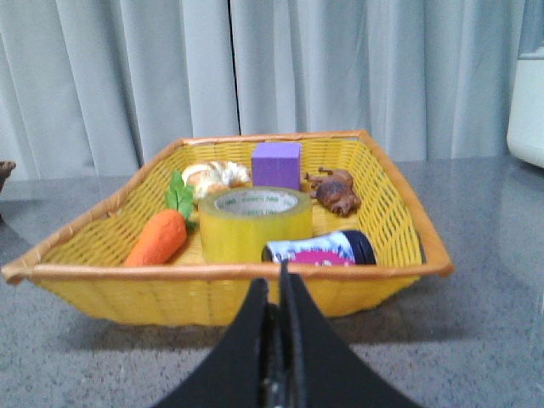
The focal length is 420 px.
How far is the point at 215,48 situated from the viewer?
0.715m

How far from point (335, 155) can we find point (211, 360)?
0.549 m

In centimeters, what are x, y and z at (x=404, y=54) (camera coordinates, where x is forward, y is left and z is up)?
(69.8, -22.3, 23.1)

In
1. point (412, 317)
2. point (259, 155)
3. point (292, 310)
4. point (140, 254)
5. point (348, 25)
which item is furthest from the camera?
point (348, 25)

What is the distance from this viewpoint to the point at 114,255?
0.373 meters

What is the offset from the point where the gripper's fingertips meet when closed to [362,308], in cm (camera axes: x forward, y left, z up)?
(18.5, -6.4, -5.0)

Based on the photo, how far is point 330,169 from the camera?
58.1 centimetres

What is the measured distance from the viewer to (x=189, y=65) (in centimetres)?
73.2

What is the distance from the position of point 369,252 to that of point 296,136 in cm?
33.2

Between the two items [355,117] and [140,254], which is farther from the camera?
[355,117]

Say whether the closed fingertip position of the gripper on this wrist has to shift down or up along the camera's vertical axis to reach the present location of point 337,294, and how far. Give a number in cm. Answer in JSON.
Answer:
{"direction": "down", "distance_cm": 3.4}

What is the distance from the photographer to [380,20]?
2.284ft

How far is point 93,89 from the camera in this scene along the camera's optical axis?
74.6cm

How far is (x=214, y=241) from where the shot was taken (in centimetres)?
37.3

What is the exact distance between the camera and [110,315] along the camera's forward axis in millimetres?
303

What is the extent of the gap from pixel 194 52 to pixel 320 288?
0.568 metres

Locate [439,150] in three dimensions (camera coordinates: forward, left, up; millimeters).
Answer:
(762, -307, 78)

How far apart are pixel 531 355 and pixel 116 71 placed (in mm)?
726

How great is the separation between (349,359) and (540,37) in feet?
2.578

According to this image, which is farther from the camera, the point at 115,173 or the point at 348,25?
the point at 115,173

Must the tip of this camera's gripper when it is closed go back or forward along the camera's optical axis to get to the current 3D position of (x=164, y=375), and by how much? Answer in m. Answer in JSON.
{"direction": "forward", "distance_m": 0.150}

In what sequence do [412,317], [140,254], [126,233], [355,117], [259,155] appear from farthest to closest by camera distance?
[355,117], [259,155], [126,233], [140,254], [412,317]

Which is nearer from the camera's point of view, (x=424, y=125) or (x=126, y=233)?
(x=126, y=233)

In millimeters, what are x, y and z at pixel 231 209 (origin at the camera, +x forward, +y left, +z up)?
(434, 39, -16)

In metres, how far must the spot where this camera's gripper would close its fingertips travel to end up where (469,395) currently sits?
0.177

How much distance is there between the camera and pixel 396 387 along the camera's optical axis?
24.3 cm

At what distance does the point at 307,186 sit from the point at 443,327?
0.283 metres
